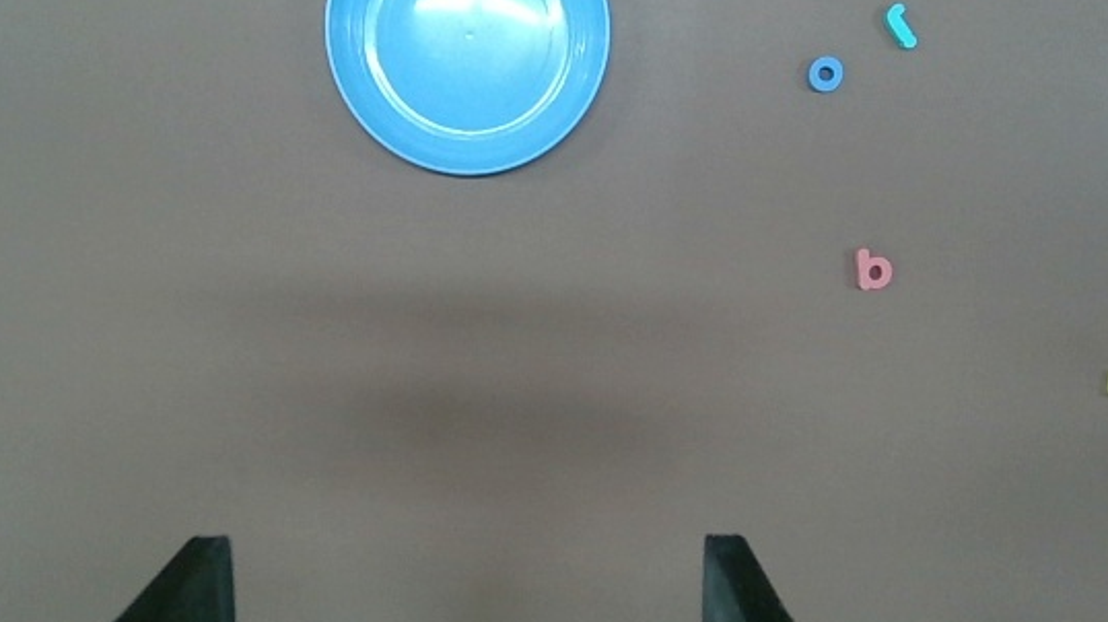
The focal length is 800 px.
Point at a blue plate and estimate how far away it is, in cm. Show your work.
Pixel: (466, 3)
Edge pixels: (326, 28), (608, 28)
Size in the image = 608 - 326 = 282 px
Physical size ≈ 19.6 cm
Depth = focal length · physical size / size in the image = 800 · 19.6 / 282 = 55.6 cm
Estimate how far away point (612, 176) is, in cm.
59.3
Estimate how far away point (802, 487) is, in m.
0.635
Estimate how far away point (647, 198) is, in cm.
59.6
